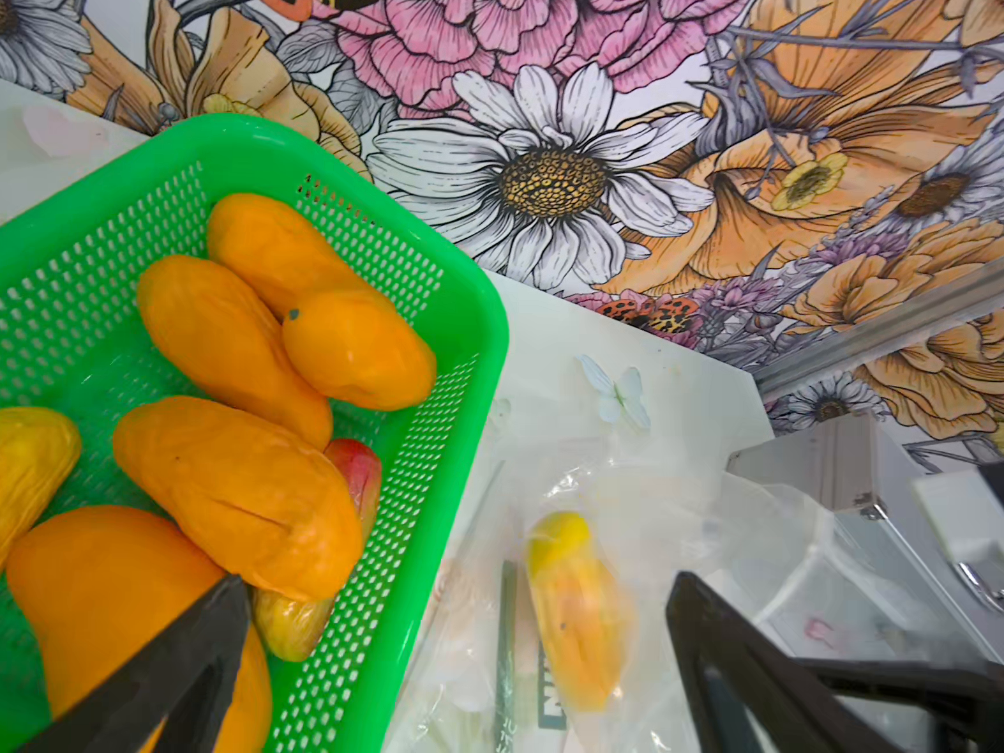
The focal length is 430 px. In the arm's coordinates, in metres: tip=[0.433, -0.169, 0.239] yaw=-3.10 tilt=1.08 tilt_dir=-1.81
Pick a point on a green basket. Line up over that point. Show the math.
Green basket: pixel (14, 326)
Spot straight below the gripper: (307, 620)
Gap right in the image: about -0.167 m
Gap up in the image: about 0.118 m
Image right, in the arm's axes = (cos(yaw), sin(yaw)) = (cos(-3.10), sin(-3.10)) = (-0.999, -0.042)
Image up, in the arm's axes = (-sin(yaw), cos(yaw)) = (0.042, -0.999)
Move = gap right * image right + gap up * image up = -0.167 * (-0.999, -0.042) + 0.118 * (0.042, -0.999) = (0.172, -0.111) m
Target = tip + move = (0.433, -0.169) + (0.172, -0.111) = (0.605, -0.280) m
Distance to move = sqrt(0.172^2 + (-0.111)^2) = 0.205 m
Lined up before moving (within 0.02 m)? 0.205 >= 0.02, so no
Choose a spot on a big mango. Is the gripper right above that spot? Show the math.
Big mango: pixel (253, 493)
Spot straight below the gripper: (307, 620)
Gap right in the image: about -0.043 m
Gap up in the image: about 0.048 m
Image right, in the arm's axes = (cos(yaw), sin(yaw)) = (cos(-3.10), sin(-3.10)) = (-0.999, -0.042)
Image up, in the arm's axes = (-sin(yaw), cos(yaw)) = (0.042, -0.999)
Move = gap right * image right + gap up * image up = -0.043 * (-0.999, -0.042) + 0.048 * (0.042, -0.999) = (0.045, -0.046) m
Target = tip + move = (0.433, -0.169) + (0.045, -0.046) = (0.478, -0.215) m
Distance to move = sqrt(0.045^2 + (-0.046)^2) = 0.064 m
Lined up (within 0.02 m)? 0.064 >= 0.02, so no
